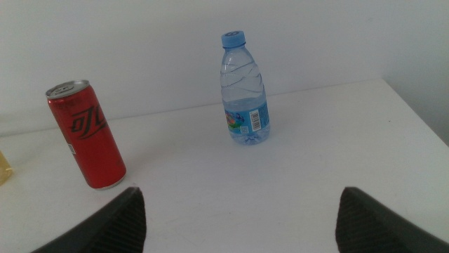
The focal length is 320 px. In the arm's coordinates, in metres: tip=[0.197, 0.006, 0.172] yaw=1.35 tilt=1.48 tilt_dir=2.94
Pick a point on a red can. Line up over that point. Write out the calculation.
Red can: pixel (85, 133)
Where the gripper would land: below the picture
Gap right in the picture: about -0.201 m
Gap up in the picture: about 0.271 m
Picture right, in the arm's axes = (cos(yaw), sin(yaw)) = (cos(1.35), sin(1.35)) = (0.219, 0.976)
Picture up, in the arm's axes = (-sin(yaw), cos(yaw)) = (-0.976, 0.219)
Move = gap right * picture right + gap up * picture up = -0.201 * (0.219, 0.976) + 0.271 * (-0.976, 0.219) = (-0.309, -0.137) m
Target = tip + move = (0.197, 0.006) + (-0.309, -0.137) = (-0.112, -0.131) m
Distance to move = sqrt((-0.309)^2 + (-0.137)^2) = 0.338 m
Lined up already (within 0.02 m)? 0.338 >= 0.02, so no
